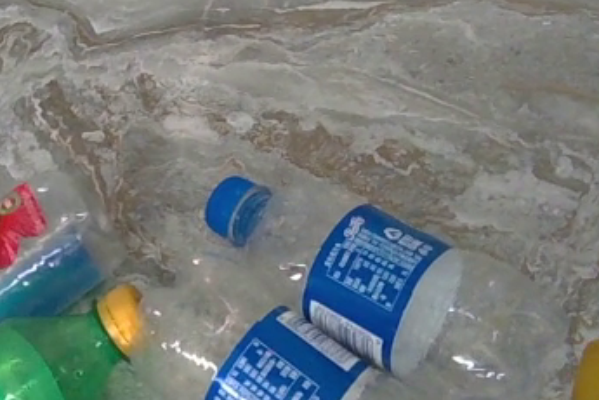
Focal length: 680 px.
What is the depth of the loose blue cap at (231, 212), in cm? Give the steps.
Physical span ≈ 2.9 cm
Opposite edges: (220, 235), (248, 179)
Apparent span = sqrt((248 - 220)^2 + (235 - 179)^2) = 63 px
Distance = focal length * physical span / apparent span = 680 * 2.9 / 63 = 31.3 cm
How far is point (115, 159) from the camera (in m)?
0.40
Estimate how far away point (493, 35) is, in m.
0.36
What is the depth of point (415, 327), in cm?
24.4
